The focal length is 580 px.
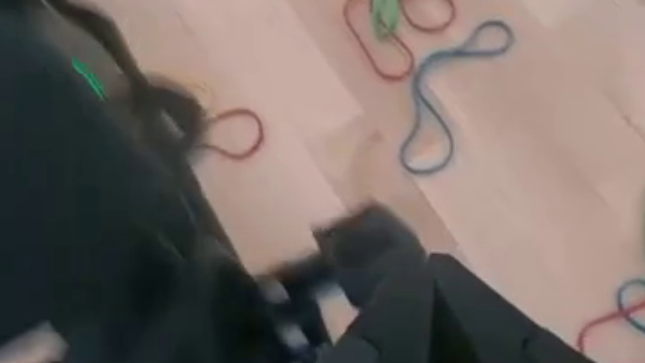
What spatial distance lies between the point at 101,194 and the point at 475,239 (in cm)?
28.5

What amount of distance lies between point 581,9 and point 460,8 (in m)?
0.085

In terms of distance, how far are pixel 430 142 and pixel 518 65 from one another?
0.084 m

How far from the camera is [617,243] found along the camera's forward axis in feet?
1.140

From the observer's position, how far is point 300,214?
386mm

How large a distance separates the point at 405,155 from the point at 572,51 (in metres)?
0.139

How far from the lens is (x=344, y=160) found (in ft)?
1.294

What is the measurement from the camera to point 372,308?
0.081 meters

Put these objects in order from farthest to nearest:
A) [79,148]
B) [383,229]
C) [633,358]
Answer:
1. [633,358]
2. [383,229]
3. [79,148]

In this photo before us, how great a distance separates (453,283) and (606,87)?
0.349 meters

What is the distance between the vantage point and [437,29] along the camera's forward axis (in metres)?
0.417

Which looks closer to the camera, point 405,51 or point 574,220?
point 574,220

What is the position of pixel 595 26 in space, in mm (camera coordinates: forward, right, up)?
(399, 192, 109)

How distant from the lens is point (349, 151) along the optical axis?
1.298 ft

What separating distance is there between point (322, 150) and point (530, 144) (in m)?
0.139

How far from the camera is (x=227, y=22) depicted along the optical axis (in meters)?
0.446

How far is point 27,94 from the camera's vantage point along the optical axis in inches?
4.01

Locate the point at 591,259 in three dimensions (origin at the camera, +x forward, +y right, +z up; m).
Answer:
(0.347, 0.166, -0.048)

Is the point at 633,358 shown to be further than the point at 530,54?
No

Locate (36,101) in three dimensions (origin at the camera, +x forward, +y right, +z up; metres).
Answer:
(0.103, -0.049, 0.014)

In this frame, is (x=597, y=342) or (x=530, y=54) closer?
(x=597, y=342)

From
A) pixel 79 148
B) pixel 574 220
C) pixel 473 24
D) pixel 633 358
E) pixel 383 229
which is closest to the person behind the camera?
pixel 79 148

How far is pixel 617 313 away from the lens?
33.4 centimetres
